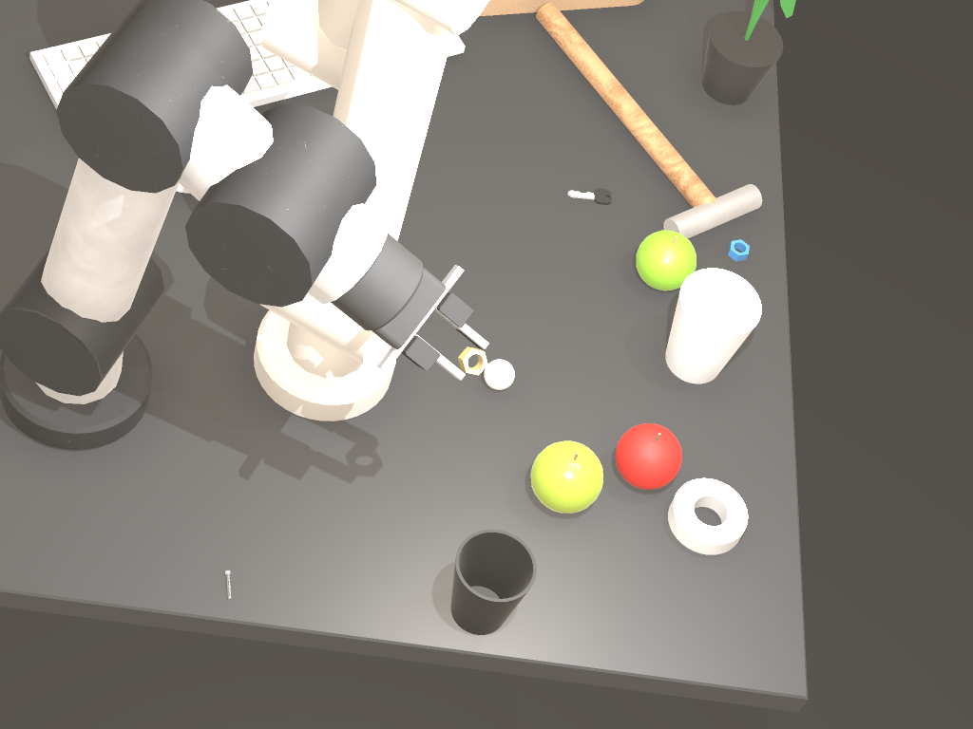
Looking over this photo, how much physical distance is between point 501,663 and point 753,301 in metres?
0.433

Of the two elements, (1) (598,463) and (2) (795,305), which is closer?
(1) (598,463)

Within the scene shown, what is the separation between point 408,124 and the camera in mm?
1634

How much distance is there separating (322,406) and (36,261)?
0.312 metres

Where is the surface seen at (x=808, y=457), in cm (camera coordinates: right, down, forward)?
(49.3, 14.3, 318.9)

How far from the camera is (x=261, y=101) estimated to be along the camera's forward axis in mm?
2115

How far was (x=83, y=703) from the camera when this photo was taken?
2.728 metres

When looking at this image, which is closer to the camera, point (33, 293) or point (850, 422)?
point (33, 293)

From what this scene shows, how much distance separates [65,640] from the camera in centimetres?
277.5

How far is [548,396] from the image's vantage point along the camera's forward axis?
1983 millimetres

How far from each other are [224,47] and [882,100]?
233.9 cm

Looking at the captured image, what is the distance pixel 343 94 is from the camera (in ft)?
5.371

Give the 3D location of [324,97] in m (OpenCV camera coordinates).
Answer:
(-0.167, -0.276, 2.146)

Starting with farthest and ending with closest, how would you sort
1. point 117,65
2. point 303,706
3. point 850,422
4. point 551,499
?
point 850,422, point 303,706, point 551,499, point 117,65

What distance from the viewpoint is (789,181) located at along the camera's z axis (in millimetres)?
3514

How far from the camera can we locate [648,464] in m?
1.900

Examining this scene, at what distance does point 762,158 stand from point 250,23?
0.559 m
